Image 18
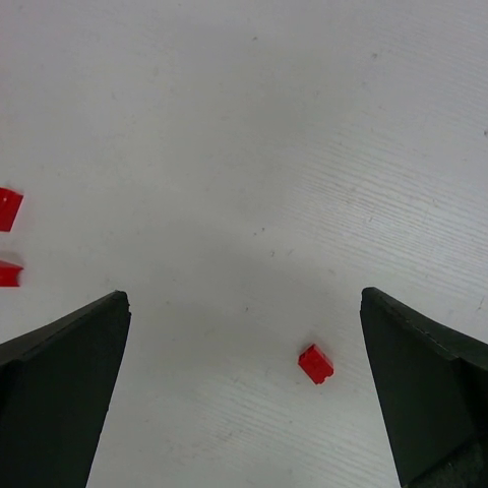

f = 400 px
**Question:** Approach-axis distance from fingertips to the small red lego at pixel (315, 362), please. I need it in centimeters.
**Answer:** 3.4

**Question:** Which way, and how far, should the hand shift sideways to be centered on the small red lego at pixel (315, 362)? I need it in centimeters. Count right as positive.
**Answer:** 4.4

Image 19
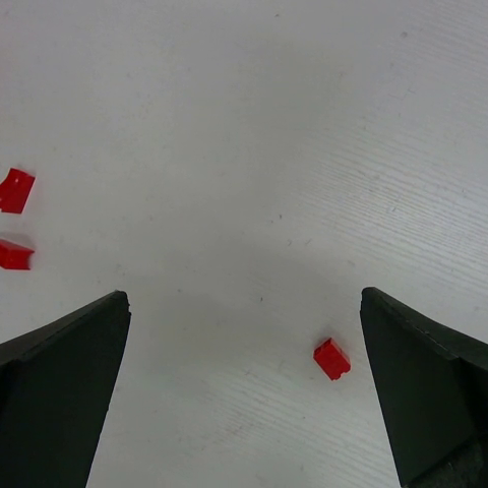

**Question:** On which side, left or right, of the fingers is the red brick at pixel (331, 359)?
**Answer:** right

